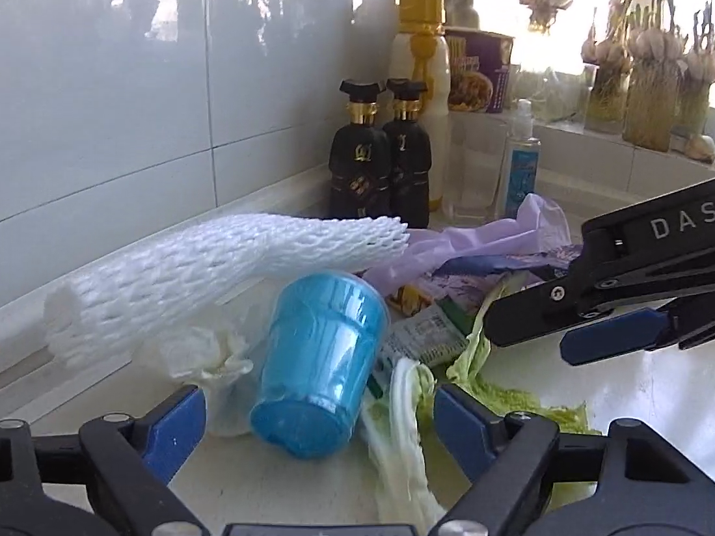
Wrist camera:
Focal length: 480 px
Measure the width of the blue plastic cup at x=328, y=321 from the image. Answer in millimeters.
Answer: About 48 mm, judging by the image.
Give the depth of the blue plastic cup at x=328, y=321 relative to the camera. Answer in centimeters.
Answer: Its depth is about 23 cm.
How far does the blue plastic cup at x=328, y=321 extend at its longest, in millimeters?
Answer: 93 mm or so.
